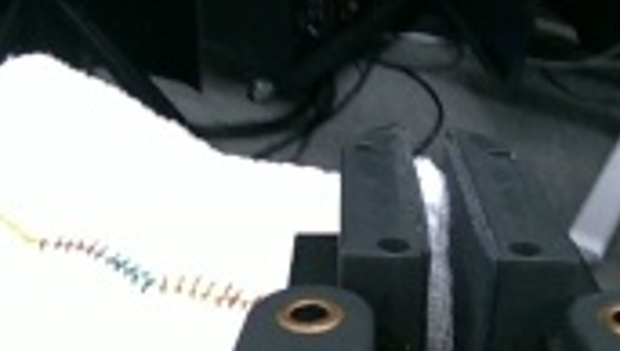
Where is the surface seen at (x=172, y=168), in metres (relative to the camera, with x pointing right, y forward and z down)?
(-0.025, 0.146, -0.001)

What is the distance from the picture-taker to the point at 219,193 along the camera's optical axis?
13.2 cm

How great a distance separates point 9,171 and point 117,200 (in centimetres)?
2.1

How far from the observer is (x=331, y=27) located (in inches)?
69.51

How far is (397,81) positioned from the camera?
1.81 meters

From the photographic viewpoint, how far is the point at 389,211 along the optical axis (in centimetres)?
8.7

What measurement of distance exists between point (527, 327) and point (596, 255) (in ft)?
4.32

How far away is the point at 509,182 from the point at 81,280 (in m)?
0.08

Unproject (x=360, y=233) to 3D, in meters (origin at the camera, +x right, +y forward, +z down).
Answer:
(0.005, 0.083, 0.006)

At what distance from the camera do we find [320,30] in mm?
1723

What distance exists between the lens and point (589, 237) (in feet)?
4.36

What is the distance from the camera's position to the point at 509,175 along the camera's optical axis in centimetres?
9.4

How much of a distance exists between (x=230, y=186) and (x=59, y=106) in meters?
0.04

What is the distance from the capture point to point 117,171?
0.15 m

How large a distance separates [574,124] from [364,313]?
67.32 inches

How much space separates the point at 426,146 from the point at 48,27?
758mm

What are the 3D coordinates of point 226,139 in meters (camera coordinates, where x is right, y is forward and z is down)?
(-0.164, 1.605, -0.073)

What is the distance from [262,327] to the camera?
69mm
